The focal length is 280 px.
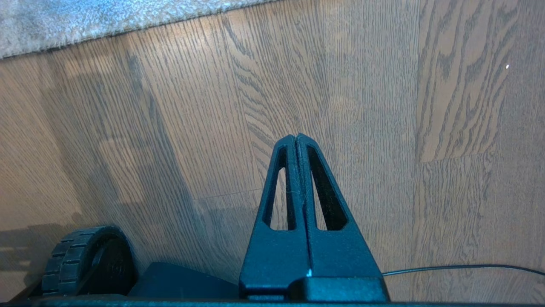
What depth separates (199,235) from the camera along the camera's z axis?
504mm

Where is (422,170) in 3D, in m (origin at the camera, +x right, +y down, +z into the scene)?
(0.240, 0.023, 0.444)

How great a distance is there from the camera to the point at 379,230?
19.39 inches

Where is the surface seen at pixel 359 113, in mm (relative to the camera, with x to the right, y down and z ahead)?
(126, -64, 404)

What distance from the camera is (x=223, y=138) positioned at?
424 millimetres

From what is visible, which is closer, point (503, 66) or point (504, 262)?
point (503, 66)

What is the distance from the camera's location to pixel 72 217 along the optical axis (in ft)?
1.612

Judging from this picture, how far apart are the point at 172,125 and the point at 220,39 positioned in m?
0.147

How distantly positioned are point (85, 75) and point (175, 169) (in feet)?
0.599

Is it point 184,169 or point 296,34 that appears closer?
point 296,34

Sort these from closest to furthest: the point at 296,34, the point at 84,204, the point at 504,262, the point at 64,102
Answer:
1. the point at 296,34
2. the point at 64,102
3. the point at 84,204
4. the point at 504,262

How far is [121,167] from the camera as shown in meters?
0.448

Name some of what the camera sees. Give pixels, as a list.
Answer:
- thin cable (468, 266)

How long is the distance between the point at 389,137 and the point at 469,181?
169 millimetres

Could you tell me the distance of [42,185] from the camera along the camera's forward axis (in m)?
0.464

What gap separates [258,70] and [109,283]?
0.415 meters

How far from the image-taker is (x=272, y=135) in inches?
16.56

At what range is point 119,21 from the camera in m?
0.349
